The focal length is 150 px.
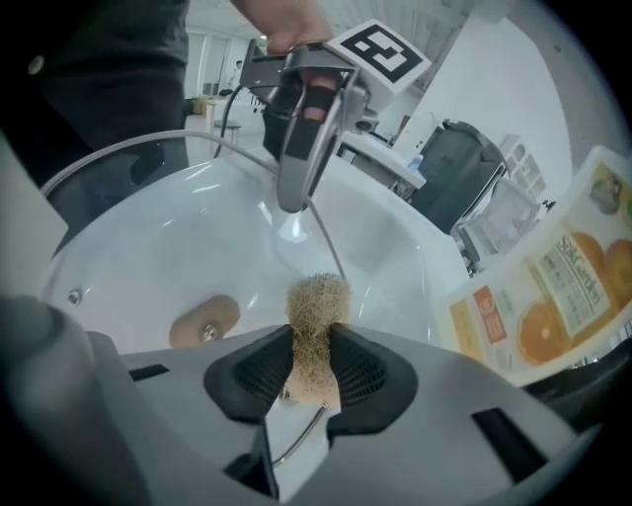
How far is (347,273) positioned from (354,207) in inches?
4.50

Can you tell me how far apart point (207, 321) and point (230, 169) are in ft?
0.527

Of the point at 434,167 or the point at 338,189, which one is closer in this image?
the point at 338,189

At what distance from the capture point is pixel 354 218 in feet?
0.820

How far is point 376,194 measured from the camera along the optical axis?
0.251 metres

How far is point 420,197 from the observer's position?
107.5 centimetres

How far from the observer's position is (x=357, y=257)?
266 millimetres

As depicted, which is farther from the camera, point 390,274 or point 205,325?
point 390,274

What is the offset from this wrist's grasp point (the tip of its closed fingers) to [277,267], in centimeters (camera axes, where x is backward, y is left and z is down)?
(-11.2, 4.6, -2.7)

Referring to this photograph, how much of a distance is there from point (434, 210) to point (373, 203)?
1163 mm

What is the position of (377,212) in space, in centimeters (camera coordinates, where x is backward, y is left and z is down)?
(-23.7, -10.8, -6.2)

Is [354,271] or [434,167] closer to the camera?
[354,271]

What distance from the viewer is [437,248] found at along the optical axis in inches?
8.63

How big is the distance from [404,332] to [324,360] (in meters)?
0.100

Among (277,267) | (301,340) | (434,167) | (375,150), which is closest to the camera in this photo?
(301,340)

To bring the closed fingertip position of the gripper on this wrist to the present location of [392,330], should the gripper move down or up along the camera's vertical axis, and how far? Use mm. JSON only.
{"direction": "down", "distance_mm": 41}

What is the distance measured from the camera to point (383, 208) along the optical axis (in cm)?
23.5

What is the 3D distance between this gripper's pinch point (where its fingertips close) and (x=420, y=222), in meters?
0.286

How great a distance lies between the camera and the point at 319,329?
9.5 cm

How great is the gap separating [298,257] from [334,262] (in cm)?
6.4

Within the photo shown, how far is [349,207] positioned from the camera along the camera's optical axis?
0.245 m

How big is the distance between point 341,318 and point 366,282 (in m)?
0.164

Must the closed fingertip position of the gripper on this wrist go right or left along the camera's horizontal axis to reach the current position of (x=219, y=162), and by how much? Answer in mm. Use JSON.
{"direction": "left", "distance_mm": 101}

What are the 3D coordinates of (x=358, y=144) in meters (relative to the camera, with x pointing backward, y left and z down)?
(-0.649, -0.230, -0.533)

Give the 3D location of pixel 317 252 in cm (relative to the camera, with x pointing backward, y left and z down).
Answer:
(-26.0, -0.7, 0.5)

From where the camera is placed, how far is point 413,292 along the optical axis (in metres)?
0.166

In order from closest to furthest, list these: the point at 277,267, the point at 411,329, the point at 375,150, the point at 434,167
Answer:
the point at 411,329 < the point at 277,267 < the point at 375,150 < the point at 434,167
